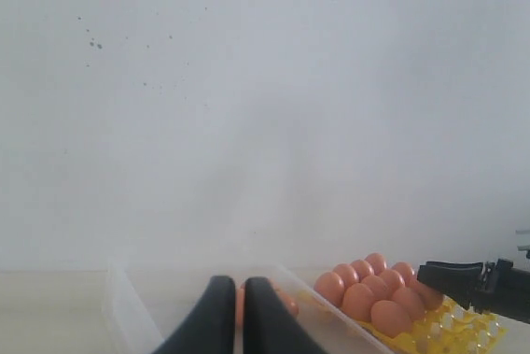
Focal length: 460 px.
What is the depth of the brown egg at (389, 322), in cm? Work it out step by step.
Real span ≈ 4.3 cm
Endpoints: (384, 334), (398, 304)
Span in pixels = √((398 − 384)² + (334 − 304)²) = 33 px
Distance from the camera = focal length × real span ÷ span in pixels = 460 × 4.3 ÷ 33 = 59.9 cm
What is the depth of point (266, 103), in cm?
65.7
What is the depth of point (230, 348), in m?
0.084
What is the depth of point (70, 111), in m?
0.582
